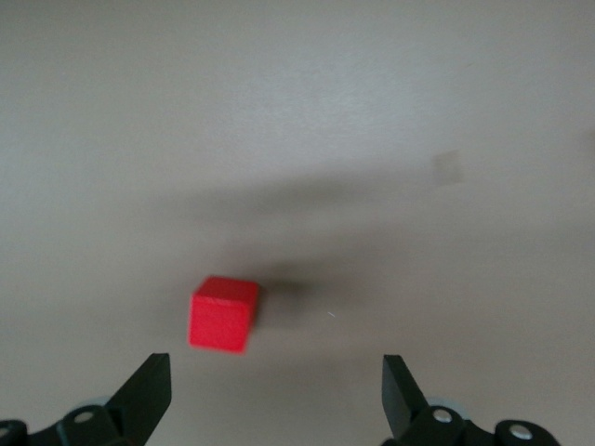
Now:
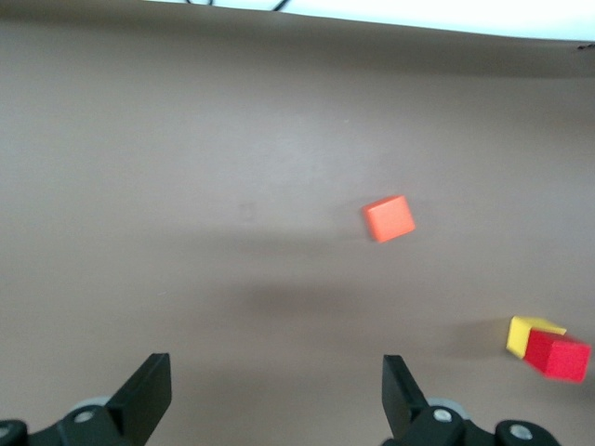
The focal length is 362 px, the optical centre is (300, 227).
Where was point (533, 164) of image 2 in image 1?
out of view
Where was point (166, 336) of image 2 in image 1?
[349, 377]
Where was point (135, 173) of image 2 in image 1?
[263, 147]
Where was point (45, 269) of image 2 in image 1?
[160, 315]
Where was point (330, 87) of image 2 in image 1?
out of view
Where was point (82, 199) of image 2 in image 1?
[191, 204]
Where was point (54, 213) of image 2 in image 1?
[155, 233]
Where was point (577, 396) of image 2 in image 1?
out of view
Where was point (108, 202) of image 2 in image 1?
[230, 200]
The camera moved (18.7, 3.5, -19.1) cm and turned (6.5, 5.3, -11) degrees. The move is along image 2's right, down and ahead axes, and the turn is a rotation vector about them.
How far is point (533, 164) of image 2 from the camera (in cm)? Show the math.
Same point in image 1: out of view, so can't triangulate
Depth ~ 52.7 cm
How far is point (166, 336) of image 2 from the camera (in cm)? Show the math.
Same point in image 1: (349, 377)
Lens distortion: small
With the camera's turn undone = (349, 377) rotated by (-6.5, -5.3, 11) degrees = (282, 430)
Shift in x = 282 - 166 = 116 px
Pixels from centre = 282 - 300 = -18 px
Depth = (focal length * move right - pixels from centre * move ahead) / shift = (362 * 18.7 - (-18) * (-19.1)) / 116 = (6769.4 - 343.8) / 116 = 6425.6 / 116 = 55.4 cm
